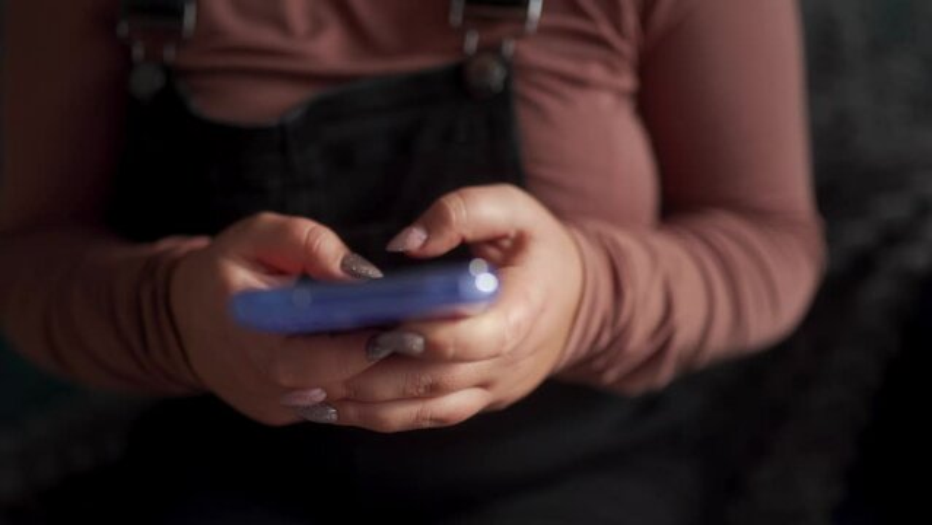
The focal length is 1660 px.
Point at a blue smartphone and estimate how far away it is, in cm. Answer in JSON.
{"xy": [368, 301], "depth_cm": 71.3}
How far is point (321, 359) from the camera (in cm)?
81.0
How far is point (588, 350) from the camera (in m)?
0.950
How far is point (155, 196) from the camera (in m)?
1.024
